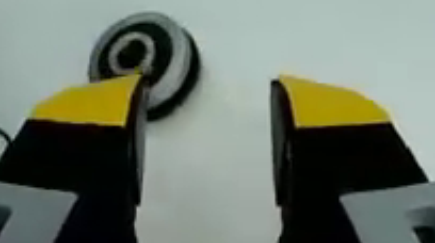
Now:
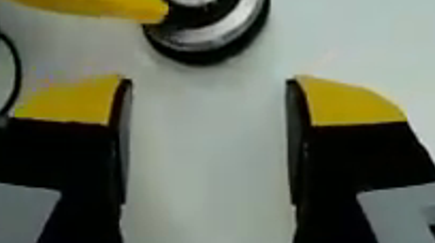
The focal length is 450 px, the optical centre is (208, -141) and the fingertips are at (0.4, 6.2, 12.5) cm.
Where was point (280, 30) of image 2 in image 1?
[213, 79]
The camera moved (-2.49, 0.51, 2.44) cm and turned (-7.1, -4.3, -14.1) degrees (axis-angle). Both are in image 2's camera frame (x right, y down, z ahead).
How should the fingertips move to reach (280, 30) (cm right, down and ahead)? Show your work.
Match in image 1: (213, 79)
Lens distortion: too large to triangulate
Depth by eye ≈ 13.7 cm
Right of the camera ≈ 2.3 cm
Down from the camera ≈ 5.5 cm
Offset = (right, down, depth) − fingertips = (2.3, 5.5, 13.7) − (0.4, 6.2, 12.5) = (1.9, -0.7, 1.2) cm
Between the fingers? maybe
